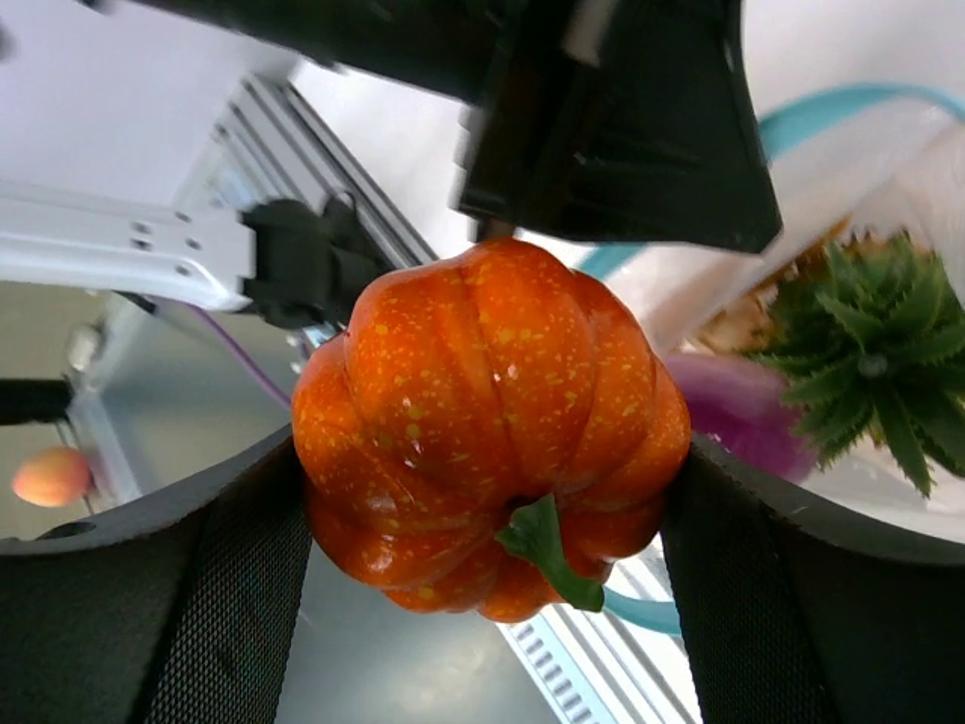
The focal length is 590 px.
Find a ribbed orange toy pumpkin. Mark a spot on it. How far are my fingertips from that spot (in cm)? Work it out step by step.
Where the fingertips would meet: pixel (484, 431), depth ≈ 14.9 cm
Ribbed orange toy pumpkin: pixel (483, 377), depth ≈ 9.2 cm
Ahead = object depth - fingertip depth = 9.2 - 14.9 = -5.7 cm
Right of the fingertips ≈ 0.0 cm
Down from the fingertips ≈ -1.5 cm
Distance = √(ahead² + right² + down²) = √((-5.7)² + 0.0² + (-1.5)²) = 5.9 cm
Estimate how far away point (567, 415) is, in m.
0.095
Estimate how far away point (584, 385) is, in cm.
9.6
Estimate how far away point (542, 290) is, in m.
0.098
